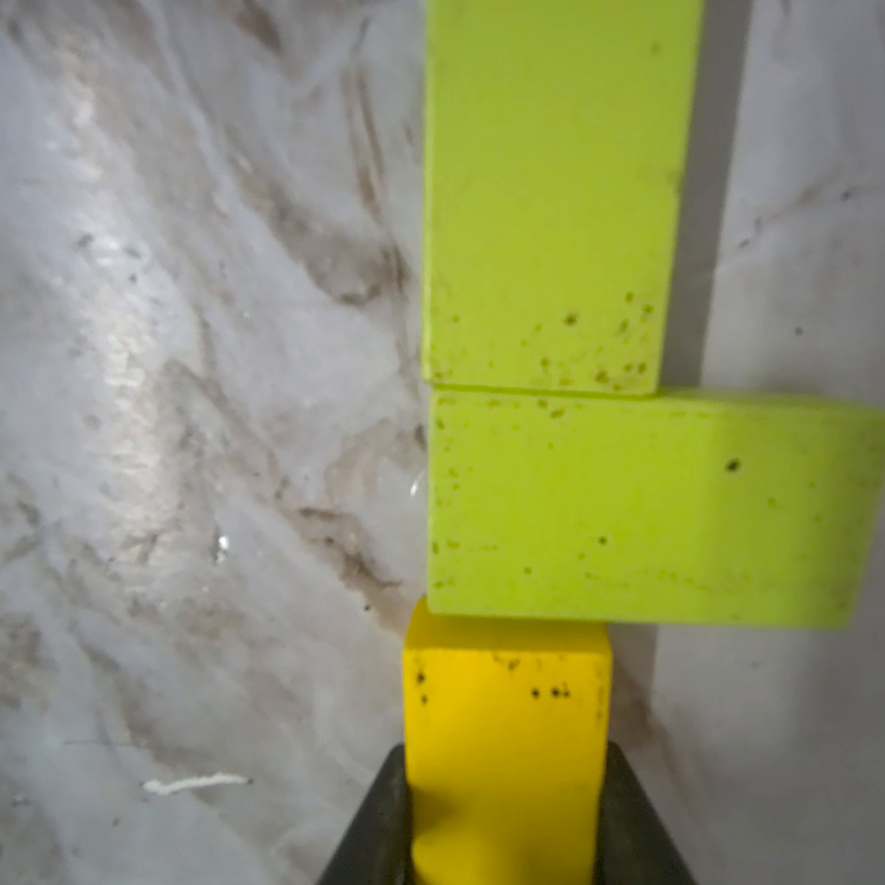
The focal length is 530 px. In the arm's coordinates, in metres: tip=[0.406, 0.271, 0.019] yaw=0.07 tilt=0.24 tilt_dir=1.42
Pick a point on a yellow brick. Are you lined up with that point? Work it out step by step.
Yellow brick: pixel (507, 705)
Going straight down, the gripper lands at: (509, 773)
Gap right in the picture ≈ -0.001 m
Gap up in the picture ≈ 0.022 m
Picture right, in the arm's axes = (cos(yaw), sin(yaw)) = (cos(0.07), sin(0.07)) = (0.998, 0.070)
Picture up, in the arm's axes = (-sin(yaw), cos(yaw)) = (-0.070, 0.998)
Move = gap right * picture right + gap up * picture up = -0.001 * (0.998, 0.070) + 0.022 * (-0.070, 0.998) = (-0.003, 0.022) m
New position = tip + move = (0.406, 0.271) + (-0.003, 0.022) = (0.403, 0.293) m
Length of the move = sqrt((-0.003)^2 + 0.022^2) = 0.022 m
Lined up (within 0.02 m)? 0.022 >= 0.02, so no
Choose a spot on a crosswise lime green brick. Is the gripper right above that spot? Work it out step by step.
Crosswise lime green brick: pixel (651, 509)
Going straight down, the gripper lands at: (509, 773)
Gap right in the picture ≈ 0.017 m
Gap up in the picture ≈ 0.050 m
Picture right, in the arm's axes = (cos(yaw), sin(yaw)) = (cos(0.07), sin(0.07)) = (0.998, 0.070)
Picture up, in the arm's axes = (-sin(yaw), cos(yaw)) = (-0.070, 0.998)
Move = gap right * picture right + gap up * picture up = 0.017 * (0.998, 0.070) + 0.050 * (-0.070, 0.998) = (0.013, 0.051) m
New position = tip + move = (0.406, 0.271) + (0.013, 0.051) = (0.419, 0.322) m
Length of the move = sqrt(0.013^2 + 0.051^2) = 0.053 m
Lined up (within 0.02 m)? 0.053 >= 0.02, so no
